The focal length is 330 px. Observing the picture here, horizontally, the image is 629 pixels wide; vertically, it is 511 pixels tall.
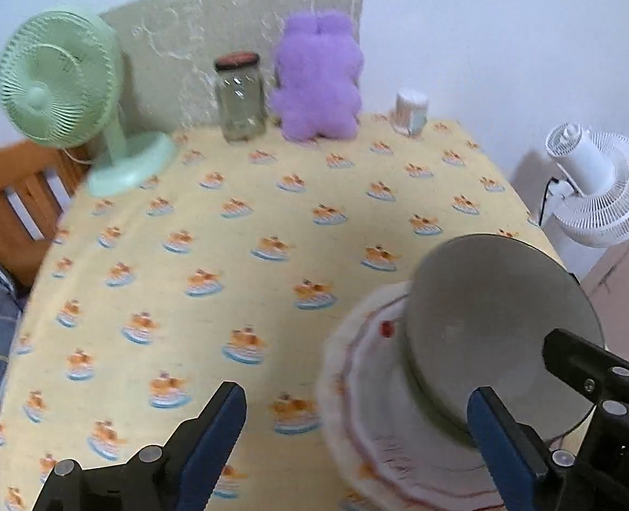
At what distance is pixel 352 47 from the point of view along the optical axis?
44.4 cm

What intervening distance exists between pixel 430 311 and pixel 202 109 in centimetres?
56.9

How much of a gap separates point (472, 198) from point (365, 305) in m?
0.269

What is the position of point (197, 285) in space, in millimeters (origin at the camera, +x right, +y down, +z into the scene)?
(-122, 28, 330)

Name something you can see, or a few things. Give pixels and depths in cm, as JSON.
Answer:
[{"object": "bowls", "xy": [498, 331], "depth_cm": 17.3}, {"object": "plates", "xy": [379, 428], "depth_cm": 19.3}]

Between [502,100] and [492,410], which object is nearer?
[492,410]

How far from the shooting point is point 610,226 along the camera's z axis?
18.09 inches

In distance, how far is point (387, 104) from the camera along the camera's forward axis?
0.585 meters

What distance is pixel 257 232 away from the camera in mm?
378

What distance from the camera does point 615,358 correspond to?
2.80 inches

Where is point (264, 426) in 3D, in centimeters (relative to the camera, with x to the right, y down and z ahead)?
(-4.3, 13.2, 23.5)

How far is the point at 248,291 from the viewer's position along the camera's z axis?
0.323 m

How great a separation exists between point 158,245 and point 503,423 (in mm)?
389

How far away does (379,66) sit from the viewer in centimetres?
52.8

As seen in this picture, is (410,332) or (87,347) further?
(87,347)

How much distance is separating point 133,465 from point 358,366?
0.571 ft

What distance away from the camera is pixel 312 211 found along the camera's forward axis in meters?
0.398

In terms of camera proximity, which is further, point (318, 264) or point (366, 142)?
point (366, 142)
